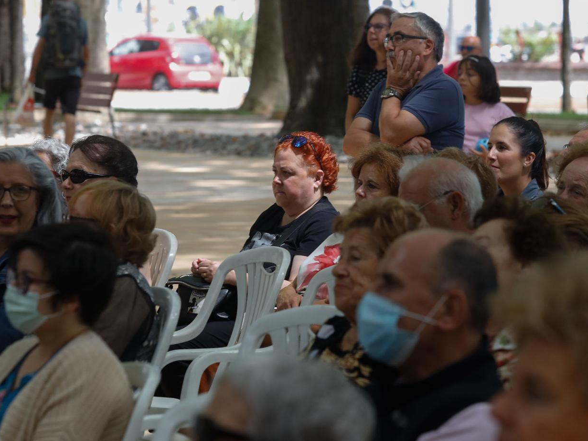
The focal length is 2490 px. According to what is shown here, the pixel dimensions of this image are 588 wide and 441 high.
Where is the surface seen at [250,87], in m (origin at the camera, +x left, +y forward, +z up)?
(0.88, 50.35, 2.69)

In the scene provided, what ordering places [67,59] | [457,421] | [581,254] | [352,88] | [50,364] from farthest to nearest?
[67,59] > [352,88] > [50,364] > [457,421] > [581,254]

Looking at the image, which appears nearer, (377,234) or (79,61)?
(377,234)

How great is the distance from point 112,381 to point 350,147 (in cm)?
694

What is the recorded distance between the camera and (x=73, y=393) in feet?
20.2

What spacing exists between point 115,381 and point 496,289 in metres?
1.09

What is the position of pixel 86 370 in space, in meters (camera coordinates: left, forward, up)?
(0.52, 6.24, -0.38)

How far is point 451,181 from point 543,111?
39.5m

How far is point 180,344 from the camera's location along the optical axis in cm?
1090

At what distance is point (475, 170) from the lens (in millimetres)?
9678

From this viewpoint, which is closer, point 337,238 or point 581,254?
point 581,254

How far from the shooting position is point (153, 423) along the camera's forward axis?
8.25 metres

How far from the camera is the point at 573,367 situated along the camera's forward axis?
3952 mm

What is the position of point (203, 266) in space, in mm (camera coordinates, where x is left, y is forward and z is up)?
(417, 11430, -211)

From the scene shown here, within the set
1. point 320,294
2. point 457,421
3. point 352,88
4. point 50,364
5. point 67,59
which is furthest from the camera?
point 67,59

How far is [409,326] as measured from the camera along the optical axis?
5682 millimetres

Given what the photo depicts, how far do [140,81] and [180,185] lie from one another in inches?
2002

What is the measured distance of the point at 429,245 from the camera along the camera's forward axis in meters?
5.83

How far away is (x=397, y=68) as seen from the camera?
1224cm

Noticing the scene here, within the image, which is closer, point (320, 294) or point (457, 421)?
point (457, 421)

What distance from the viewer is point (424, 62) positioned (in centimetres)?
1216

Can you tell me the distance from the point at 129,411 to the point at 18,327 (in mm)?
429

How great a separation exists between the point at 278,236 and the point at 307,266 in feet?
3.72
